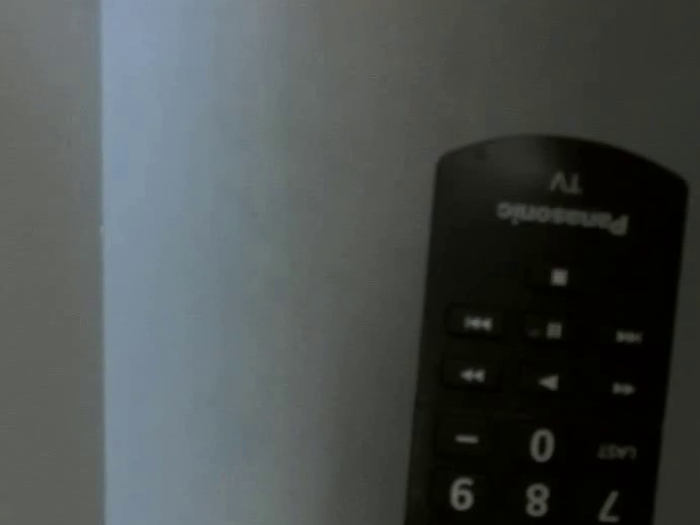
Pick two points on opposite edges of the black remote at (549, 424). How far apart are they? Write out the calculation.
Real span ≈ 4.6 cm
Edges: (413, 410), (660, 436)
Apparent span = √((660 - 413)² + (436 - 410)²) = 248 px
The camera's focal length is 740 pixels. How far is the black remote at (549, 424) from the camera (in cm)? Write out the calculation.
Depth = focal length · real span / apparent span = 740 · 4.6 / 248 = 13.7 cm
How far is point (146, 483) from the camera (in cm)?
21.8
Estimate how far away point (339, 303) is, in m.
0.210
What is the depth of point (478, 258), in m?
0.135
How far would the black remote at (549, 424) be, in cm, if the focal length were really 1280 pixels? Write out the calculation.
Depth = focal length · real span / apparent span = 1280 · 4.6 / 248 = 23.7 cm
